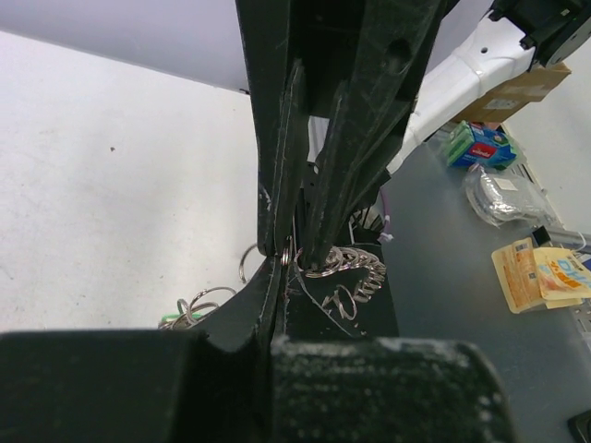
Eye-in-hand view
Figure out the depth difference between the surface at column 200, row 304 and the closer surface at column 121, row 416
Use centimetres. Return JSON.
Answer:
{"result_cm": 38.6}
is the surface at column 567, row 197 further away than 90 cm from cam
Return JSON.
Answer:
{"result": true}
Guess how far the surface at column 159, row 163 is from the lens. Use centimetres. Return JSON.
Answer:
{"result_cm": 50.3}
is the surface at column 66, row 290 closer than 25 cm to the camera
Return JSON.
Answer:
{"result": false}
